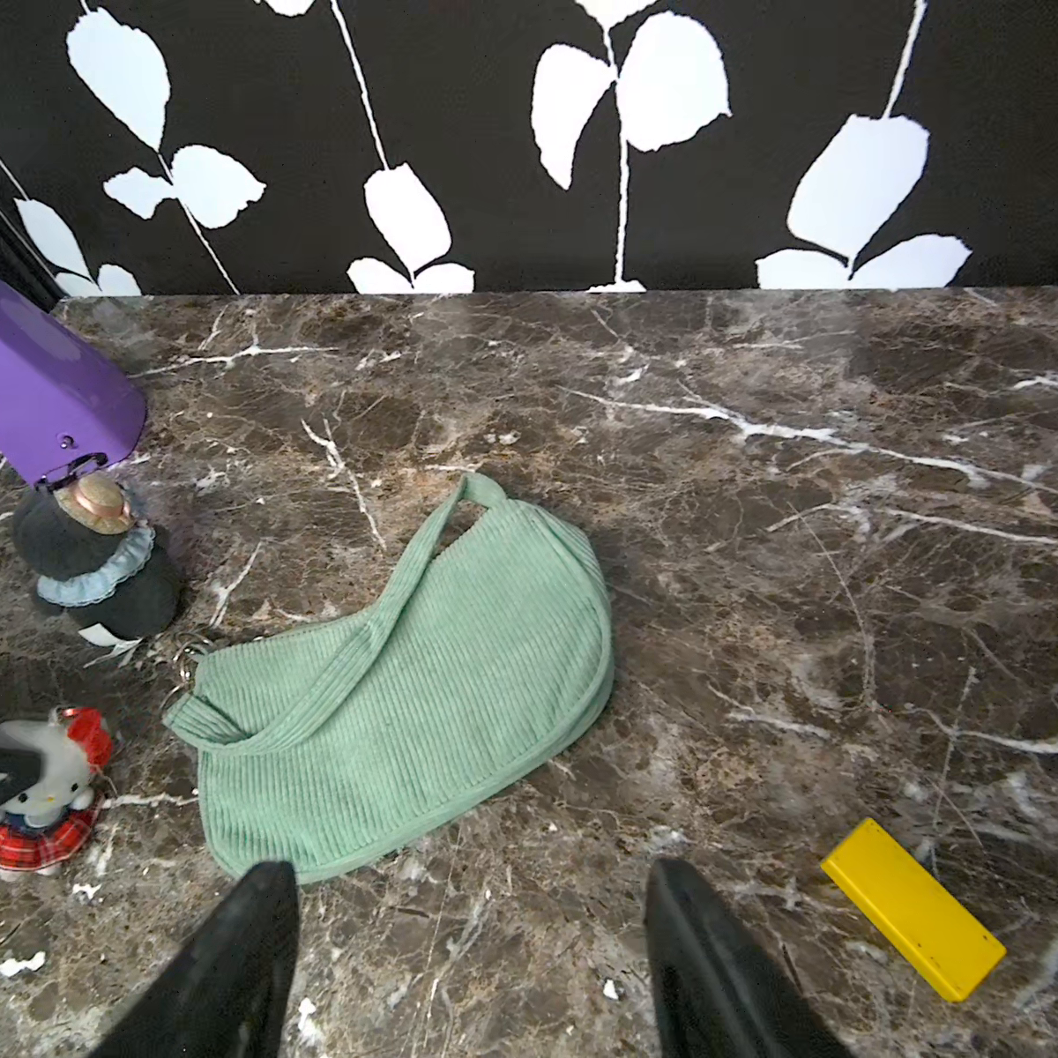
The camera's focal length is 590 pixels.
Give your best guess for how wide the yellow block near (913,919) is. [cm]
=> 3.1 centimeters.
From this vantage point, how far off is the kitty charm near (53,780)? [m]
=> 0.329 meters.
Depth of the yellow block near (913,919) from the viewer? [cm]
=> 24.6 centimeters.
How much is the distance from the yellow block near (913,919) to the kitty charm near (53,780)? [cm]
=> 42.4 centimeters.
